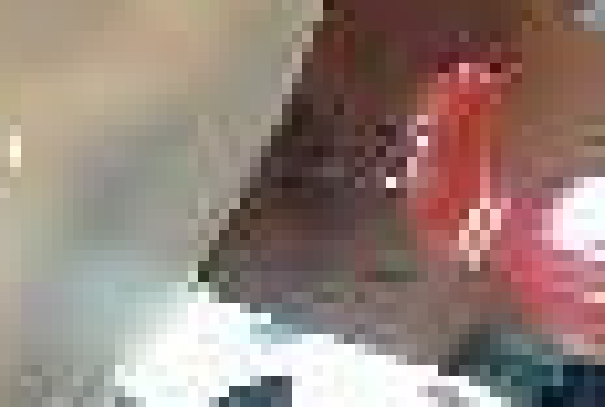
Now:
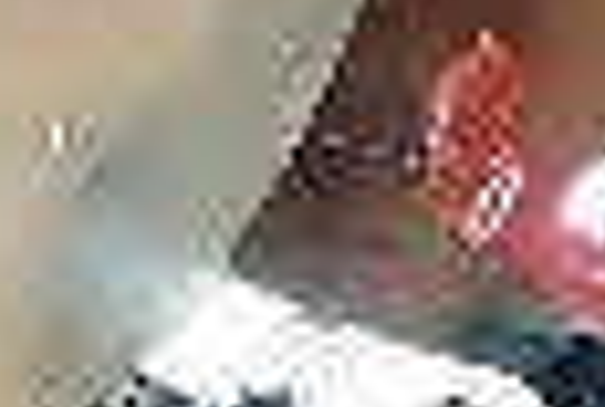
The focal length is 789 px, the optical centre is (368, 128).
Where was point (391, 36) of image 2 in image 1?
[368, 57]
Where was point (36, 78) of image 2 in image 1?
[11, 102]
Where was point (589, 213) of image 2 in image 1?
[577, 234]
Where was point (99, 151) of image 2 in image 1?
[77, 175]
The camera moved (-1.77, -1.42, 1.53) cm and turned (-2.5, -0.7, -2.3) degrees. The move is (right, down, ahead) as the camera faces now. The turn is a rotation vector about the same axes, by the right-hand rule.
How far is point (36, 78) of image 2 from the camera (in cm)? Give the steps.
Same point in image 1: (11, 102)
Lens distortion: too large to triangulate
Depth by eye ≈ 37.9 cm
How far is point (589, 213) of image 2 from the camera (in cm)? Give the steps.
Same point in image 1: (577, 234)
Lens distortion: small
With the camera's turn undone = (577, 234) rotated by (2.5, 0.7, 2.3) degrees = (583, 208)
Disparity in x = 583 - 589 = -6 px, too small to triangulate
Depth by eye ≈ 165.3 cm
